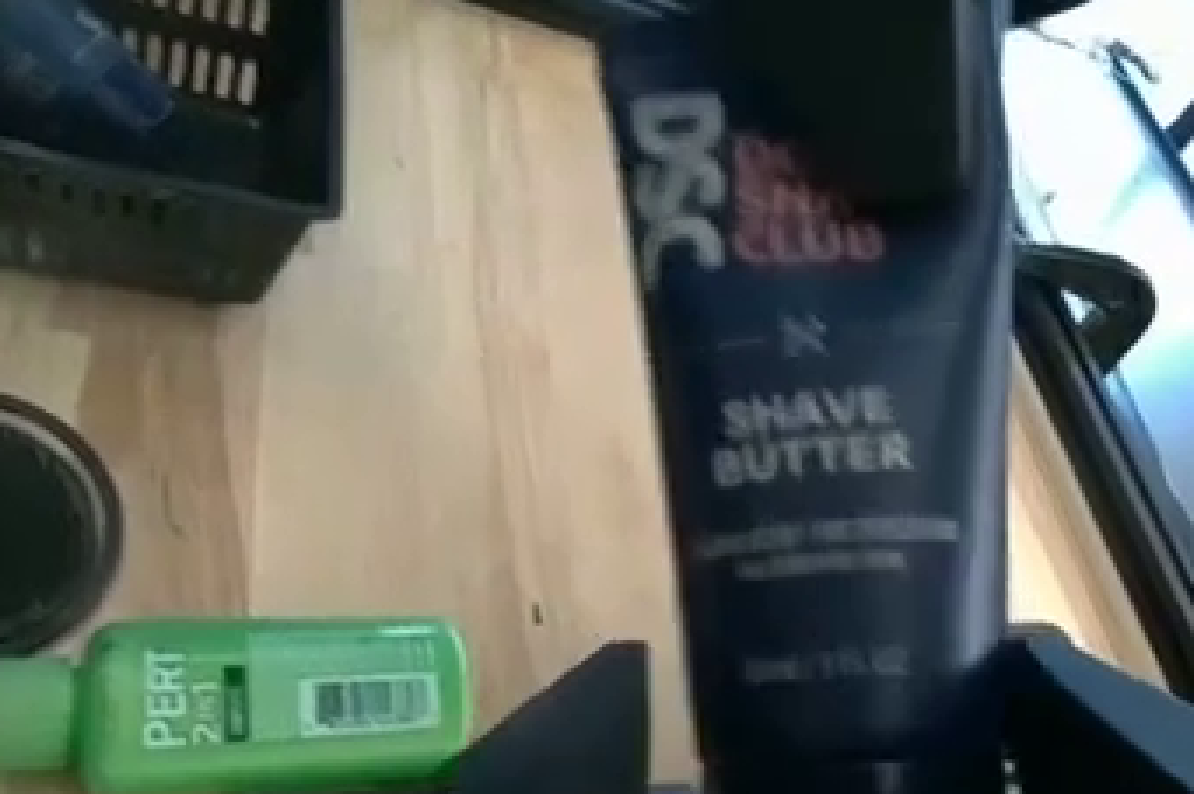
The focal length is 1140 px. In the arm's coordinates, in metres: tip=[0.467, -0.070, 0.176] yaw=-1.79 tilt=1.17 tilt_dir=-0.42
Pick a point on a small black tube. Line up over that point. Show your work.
Small black tube: pixel (824, 306)
Going straight down, the gripper lands at: (850, 675)
Gap right in the picture: about -0.017 m
Gap up in the picture: about 0.013 m
Picture right, in the arm's axes = (cos(yaw), sin(yaw)) = (cos(-1.79), sin(-1.79)) = (-0.217, -0.976)
Picture up, in the arm's axes = (-sin(yaw), cos(yaw)) = (0.976, -0.217)
Move = gap right * picture right + gap up * picture up = -0.017 * (-0.217, -0.976) + 0.013 * (0.976, -0.217) = (0.016, 0.014) m
New position = tip + move = (0.467, -0.070) + (0.016, 0.014) = (0.483, -0.056) m
Distance to move = sqrt(0.016^2 + 0.014^2) = 0.021 m
Lined up before moving (within 0.02 m)? 0.021 >= 0.02, so no
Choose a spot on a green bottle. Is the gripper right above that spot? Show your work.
Green bottle: pixel (215, 708)
Going straight down, the gripper lands at: (850, 675)
Gap right in the picture: about -0.063 m
Gap up in the picture: about 0.067 m (measured in the arm's xy plane; from this camera angle, the point appears below the landing spot)
Picture right, in the arm's axes = (cos(yaw), sin(yaw)) = (cos(-1.79), sin(-1.79)) = (-0.217, -0.976)
Picture up, in the arm's axes = (-sin(yaw), cos(yaw)) = (0.976, -0.217)
Move = gap right * picture right + gap up * picture up = -0.063 * (-0.217, -0.976) + 0.067 * (0.976, -0.217) = (0.079, 0.047) m
New position = tip + move = (0.467, -0.070) + (0.079, 0.047) = (0.546, -0.023) m
Distance to move = sqrt(0.079^2 + 0.047^2) = 0.092 m
Lined up (within 0.02 m)? 0.092 >= 0.02, so no
